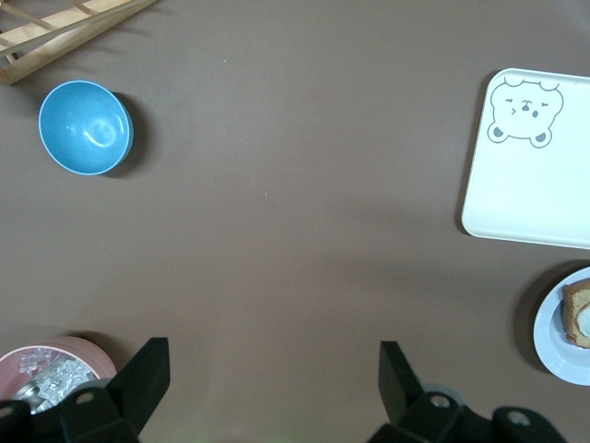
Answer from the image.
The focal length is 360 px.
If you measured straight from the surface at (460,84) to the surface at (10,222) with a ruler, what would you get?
About 777 millimeters
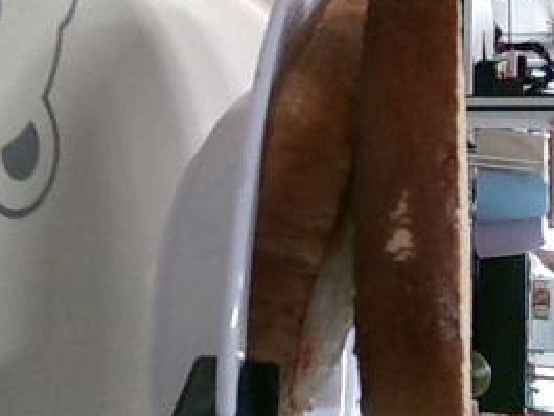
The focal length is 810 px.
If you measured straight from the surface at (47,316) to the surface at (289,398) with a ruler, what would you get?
About 96 millimeters
